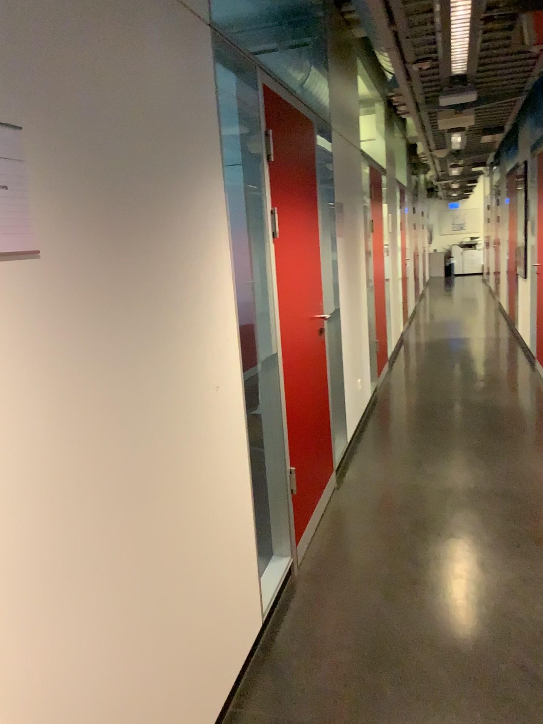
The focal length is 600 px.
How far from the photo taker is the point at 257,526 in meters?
2.49

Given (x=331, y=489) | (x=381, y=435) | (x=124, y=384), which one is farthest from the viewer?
(x=381, y=435)

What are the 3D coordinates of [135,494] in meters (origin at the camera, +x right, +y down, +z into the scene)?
(-0.31, 0.33, 1.41)

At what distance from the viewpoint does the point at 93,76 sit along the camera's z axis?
4.15 ft

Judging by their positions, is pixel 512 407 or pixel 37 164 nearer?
pixel 37 164

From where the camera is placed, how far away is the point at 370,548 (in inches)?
114

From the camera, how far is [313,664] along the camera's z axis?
6.97 feet

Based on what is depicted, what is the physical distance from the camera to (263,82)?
2529 mm

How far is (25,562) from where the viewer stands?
1.03 m

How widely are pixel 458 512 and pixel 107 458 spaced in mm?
2391

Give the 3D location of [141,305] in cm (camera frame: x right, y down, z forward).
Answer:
(-31, -12, 144)

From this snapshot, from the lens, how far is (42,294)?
109 cm

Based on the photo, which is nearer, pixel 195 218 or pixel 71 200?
pixel 71 200

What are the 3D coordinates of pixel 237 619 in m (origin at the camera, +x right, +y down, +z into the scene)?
(-0.11, 0.91, 2.07)

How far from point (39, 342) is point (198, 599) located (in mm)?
1001

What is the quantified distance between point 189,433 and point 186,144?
817 millimetres

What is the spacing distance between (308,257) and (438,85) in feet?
4.52

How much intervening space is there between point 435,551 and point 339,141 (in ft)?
8.72

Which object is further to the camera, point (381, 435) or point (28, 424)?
point (381, 435)

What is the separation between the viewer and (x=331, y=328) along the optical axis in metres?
3.69

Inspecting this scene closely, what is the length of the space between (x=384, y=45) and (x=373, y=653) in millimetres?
2535

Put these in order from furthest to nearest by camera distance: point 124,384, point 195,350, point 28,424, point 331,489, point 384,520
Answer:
point 331,489, point 384,520, point 195,350, point 124,384, point 28,424

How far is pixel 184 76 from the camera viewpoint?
5.59 feet
